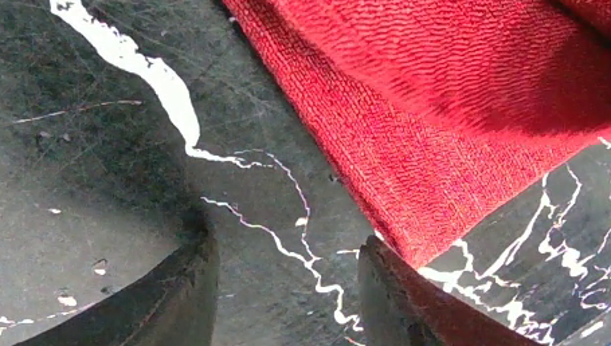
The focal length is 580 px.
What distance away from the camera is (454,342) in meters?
0.078

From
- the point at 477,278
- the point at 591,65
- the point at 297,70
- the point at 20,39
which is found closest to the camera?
the point at 20,39

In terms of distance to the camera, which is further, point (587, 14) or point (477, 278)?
point (477, 278)

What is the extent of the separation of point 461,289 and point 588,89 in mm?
104

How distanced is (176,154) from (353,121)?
0.130ft

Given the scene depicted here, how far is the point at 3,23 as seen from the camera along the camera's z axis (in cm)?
9.4

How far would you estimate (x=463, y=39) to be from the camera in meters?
0.124

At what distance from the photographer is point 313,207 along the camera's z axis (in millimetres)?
157

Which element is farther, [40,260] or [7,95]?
[40,260]

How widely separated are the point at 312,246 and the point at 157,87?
7.3 centimetres

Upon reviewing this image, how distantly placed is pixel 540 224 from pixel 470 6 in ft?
0.403

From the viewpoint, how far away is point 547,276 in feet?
0.828

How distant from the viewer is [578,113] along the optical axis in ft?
0.474

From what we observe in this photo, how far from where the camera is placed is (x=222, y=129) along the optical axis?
127 millimetres

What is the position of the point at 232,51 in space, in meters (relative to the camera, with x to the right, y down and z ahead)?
(-0.014, -0.024, 0.115)

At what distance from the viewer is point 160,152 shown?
0.407 ft

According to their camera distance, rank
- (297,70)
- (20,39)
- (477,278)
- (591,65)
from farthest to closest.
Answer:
(477,278), (591,65), (297,70), (20,39)

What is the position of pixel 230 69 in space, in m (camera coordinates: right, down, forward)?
(-0.015, -0.021, 0.118)

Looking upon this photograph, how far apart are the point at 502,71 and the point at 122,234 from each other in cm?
9.5

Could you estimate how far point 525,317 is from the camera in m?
0.272

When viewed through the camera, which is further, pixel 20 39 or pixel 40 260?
pixel 40 260

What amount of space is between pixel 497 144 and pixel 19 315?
125mm

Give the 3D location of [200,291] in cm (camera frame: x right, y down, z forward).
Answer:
(-2.1, 2.4, 11.9)
